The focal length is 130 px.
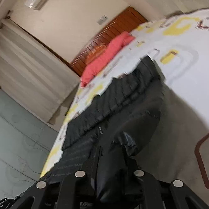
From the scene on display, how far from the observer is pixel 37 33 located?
1737 mm

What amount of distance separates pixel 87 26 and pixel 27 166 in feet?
8.274

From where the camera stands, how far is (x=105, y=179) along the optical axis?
6.6 centimetres

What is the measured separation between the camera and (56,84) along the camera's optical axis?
212.2 cm

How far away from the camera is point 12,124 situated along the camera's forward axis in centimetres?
202.6

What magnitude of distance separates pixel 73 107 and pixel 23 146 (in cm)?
153.8

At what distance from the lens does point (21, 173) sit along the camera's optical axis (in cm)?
157.4

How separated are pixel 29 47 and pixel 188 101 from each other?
235.7 cm

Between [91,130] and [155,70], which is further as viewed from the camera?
[91,130]

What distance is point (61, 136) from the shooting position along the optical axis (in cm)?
92.8

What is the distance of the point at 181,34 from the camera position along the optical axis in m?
0.467

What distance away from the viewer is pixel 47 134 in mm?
2555

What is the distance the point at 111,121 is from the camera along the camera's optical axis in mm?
424

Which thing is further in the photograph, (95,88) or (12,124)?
(12,124)

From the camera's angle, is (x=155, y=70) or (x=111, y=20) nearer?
(x=155, y=70)

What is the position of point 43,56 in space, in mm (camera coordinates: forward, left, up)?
(1863, 1023, 824)

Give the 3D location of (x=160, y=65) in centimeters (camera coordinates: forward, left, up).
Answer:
(45.4, -21.6, 16.0)

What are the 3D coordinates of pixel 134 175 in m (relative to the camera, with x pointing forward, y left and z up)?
(0.069, -0.019, -0.045)

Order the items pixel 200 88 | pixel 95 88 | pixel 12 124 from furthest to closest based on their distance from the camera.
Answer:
pixel 12 124, pixel 95 88, pixel 200 88

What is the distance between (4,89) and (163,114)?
304.0 cm

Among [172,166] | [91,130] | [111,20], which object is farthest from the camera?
[111,20]

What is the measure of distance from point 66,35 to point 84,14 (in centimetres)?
45.2

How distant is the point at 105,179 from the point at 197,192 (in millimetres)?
162
